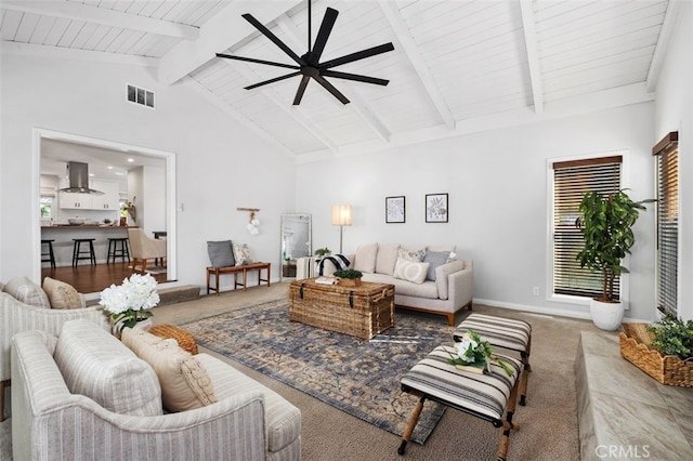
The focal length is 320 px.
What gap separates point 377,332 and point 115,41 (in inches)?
197

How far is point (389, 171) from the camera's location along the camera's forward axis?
5840 millimetres

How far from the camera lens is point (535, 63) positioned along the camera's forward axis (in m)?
3.59

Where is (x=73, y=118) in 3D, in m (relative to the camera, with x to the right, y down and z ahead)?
(-3.62, -1.49, 4.23)

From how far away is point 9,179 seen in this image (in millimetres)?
3775

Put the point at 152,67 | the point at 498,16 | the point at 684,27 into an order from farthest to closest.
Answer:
1. the point at 152,67
2. the point at 498,16
3. the point at 684,27

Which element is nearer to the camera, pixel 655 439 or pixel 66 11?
pixel 655 439

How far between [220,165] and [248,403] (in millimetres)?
5472

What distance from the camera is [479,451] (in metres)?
1.71

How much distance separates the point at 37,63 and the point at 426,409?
226 inches

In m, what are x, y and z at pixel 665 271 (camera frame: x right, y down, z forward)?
(3.29, 0.42, 3.29)

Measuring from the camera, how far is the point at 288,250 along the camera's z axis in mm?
6914

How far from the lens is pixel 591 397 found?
164 centimetres

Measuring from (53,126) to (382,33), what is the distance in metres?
4.30

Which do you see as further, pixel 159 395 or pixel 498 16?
pixel 498 16

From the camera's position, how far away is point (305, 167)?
281 inches

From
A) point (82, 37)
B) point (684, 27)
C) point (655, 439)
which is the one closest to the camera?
point (655, 439)

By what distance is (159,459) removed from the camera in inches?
36.0

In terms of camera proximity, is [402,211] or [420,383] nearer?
[420,383]

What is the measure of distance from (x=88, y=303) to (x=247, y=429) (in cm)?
470

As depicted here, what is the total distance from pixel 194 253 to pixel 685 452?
5835mm

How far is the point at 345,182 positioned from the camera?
6.45 meters

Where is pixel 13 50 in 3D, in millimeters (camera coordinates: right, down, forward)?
(-3942, -2134, 3775)
